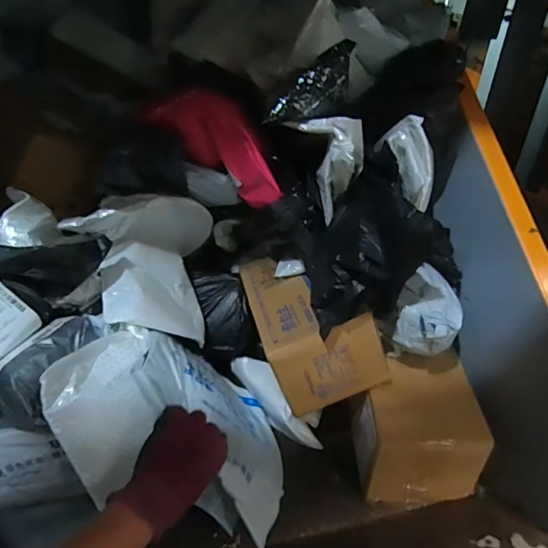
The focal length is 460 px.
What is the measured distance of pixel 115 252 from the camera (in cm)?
73.9

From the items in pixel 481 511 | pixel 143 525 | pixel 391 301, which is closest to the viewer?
pixel 143 525

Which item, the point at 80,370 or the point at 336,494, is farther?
the point at 336,494

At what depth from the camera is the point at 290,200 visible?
0.653m

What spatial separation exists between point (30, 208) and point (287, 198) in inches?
13.96

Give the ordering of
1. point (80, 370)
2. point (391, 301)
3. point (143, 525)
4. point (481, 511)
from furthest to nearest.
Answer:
1. point (481, 511)
2. point (391, 301)
3. point (80, 370)
4. point (143, 525)

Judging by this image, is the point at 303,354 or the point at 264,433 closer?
the point at 303,354

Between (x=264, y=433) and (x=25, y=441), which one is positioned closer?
(x=25, y=441)

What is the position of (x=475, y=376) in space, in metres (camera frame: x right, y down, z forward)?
(0.330, 0.168, 0.748)

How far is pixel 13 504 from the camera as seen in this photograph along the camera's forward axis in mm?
597

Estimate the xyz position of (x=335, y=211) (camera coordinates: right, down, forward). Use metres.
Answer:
(0.085, -0.086, 0.631)

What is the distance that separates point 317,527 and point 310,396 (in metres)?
0.195

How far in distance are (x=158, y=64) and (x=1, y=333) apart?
0.497 meters

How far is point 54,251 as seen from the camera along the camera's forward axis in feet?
1.956

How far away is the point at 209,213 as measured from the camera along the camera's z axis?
784mm

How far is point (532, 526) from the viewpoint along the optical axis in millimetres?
645

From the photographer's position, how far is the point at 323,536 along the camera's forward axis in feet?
2.161

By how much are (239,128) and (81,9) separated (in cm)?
54.9

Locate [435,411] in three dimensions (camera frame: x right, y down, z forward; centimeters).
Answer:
(23.1, 19.7, 65.2)

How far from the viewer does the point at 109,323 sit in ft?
2.070

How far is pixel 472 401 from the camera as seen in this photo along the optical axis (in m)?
0.664

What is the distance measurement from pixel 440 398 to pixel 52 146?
0.662 metres

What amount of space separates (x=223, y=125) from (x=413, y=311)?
365mm
